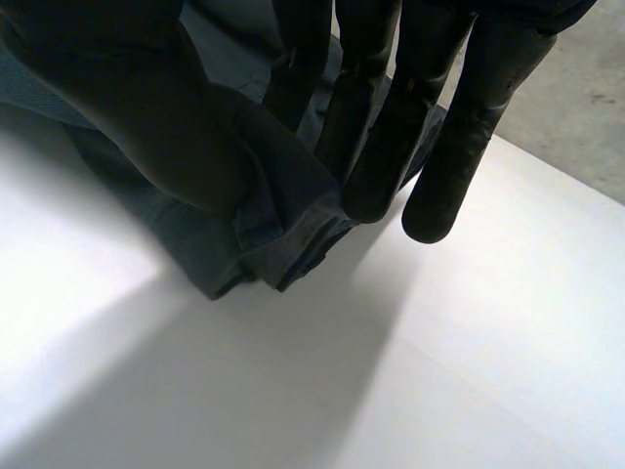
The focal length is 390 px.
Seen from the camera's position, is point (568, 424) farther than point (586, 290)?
No

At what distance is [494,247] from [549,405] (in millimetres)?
165

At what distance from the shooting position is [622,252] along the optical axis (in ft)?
1.62

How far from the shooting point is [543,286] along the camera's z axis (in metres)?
0.40

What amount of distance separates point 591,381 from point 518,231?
6.94 inches

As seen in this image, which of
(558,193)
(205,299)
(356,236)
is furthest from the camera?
(558,193)

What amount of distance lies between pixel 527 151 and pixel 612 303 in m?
0.28

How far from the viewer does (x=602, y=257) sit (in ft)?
1.55

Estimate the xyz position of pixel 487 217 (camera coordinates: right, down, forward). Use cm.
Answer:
(21.2, -1.7, 45.6)

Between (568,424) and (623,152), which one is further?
(623,152)

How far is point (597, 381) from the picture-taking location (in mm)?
345

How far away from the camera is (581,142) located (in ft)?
1.86

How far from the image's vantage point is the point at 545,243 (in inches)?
17.90

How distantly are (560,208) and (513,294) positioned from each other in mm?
214

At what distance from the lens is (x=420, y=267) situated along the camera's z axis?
0.37 meters

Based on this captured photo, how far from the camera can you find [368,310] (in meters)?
0.32

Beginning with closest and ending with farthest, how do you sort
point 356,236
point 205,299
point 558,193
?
point 205,299 → point 356,236 → point 558,193

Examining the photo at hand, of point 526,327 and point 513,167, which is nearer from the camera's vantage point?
point 526,327

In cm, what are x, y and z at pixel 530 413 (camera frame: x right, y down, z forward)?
(17.7, 14.6, 30.5)

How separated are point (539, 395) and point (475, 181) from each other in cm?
27.4

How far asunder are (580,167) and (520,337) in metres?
0.38

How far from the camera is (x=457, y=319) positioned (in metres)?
0.34

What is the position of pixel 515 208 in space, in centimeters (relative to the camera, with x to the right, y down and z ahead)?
(26.2, -2.9, 48.6)
